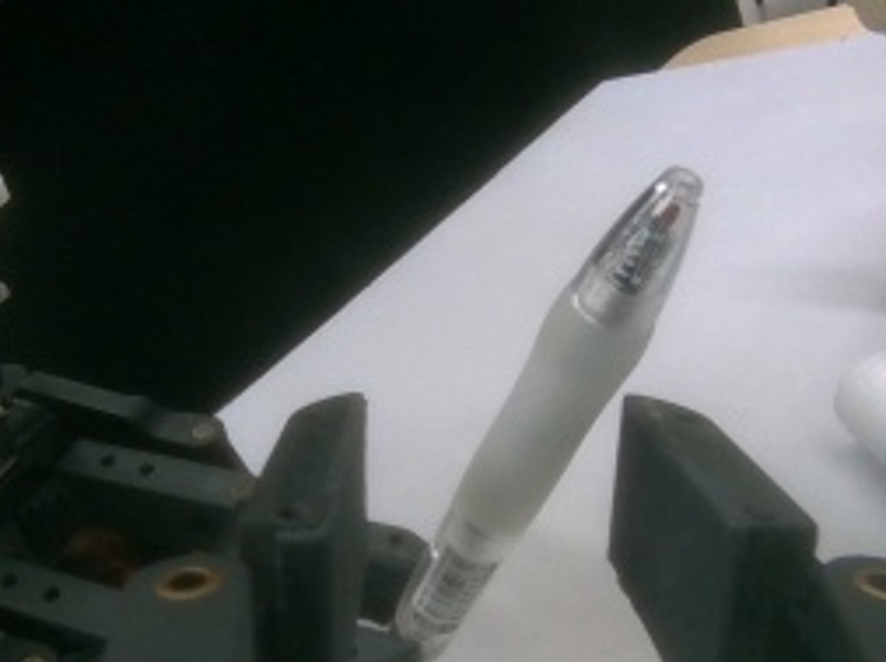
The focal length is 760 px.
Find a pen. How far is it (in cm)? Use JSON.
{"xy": [569, 376], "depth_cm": 9.0}
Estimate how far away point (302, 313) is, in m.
1.244
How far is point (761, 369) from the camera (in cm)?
26.1
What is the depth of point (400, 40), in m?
1.219
